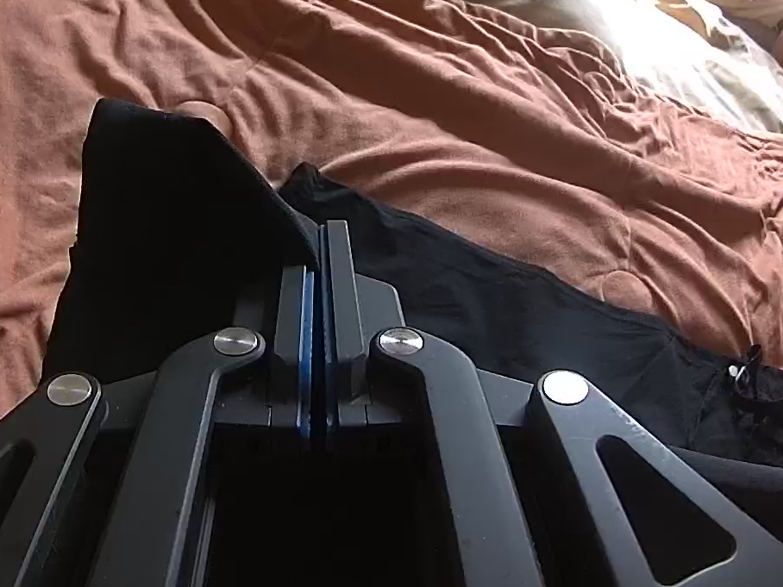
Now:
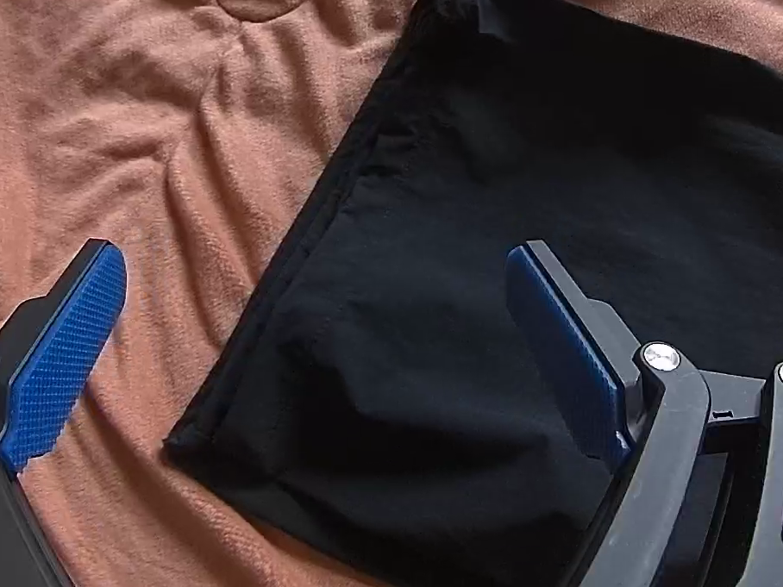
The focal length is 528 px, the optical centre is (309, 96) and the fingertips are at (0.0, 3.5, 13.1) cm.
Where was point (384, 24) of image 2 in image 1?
[273, 176]
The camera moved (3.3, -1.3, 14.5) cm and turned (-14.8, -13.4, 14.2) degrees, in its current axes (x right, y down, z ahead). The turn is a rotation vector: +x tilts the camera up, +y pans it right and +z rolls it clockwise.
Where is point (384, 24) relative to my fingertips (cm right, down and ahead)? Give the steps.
In image 1: (273, 176)
Lens distortion: too large to triangulate
Depth by eye: about 26.7 cm
Right of the camera = (x - centre x) * depth / focal length = (384 - 309) * 26.7 / 528 = 3.8 cm
Down from the camera = (y - centre y) * depth / focal length = (24 - 96) * 26.7 / 528 = -3.6 cm
From the fingertips = (right, down, depth) - fingertips = (3.8, -3.6, 26.7) - (0.0, 3.5, 13.1) = (3.8, -7.1, 13.6) cm
Would closing now pinch that exact spot? no
